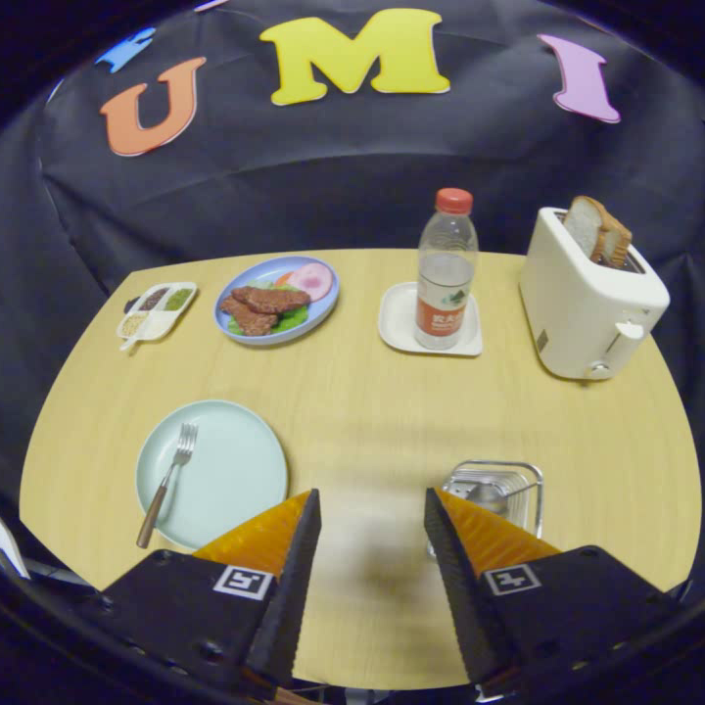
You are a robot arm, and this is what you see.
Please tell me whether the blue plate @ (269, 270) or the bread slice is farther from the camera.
The blue plate
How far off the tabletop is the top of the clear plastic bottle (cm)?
22.5 centimetres
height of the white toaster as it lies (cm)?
17.6 centimetres
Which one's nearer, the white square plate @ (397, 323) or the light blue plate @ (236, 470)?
The light blue plate
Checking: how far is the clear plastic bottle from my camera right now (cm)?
27.1 centimetres
